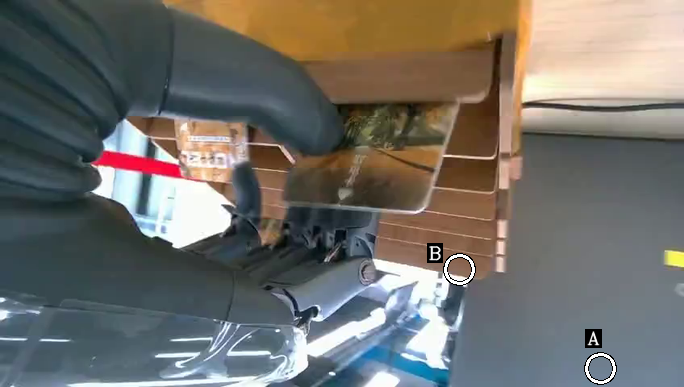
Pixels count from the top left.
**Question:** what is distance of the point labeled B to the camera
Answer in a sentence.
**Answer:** The distance between the lens and the point labeled B is 0.233 meters.

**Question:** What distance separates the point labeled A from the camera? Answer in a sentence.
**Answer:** The point labeled A is at a depth of 0.261 meters.

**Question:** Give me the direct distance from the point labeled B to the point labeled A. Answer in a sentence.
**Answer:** Measured point to point, the point labeled B and the point labeled A are 0.146 meters apart.

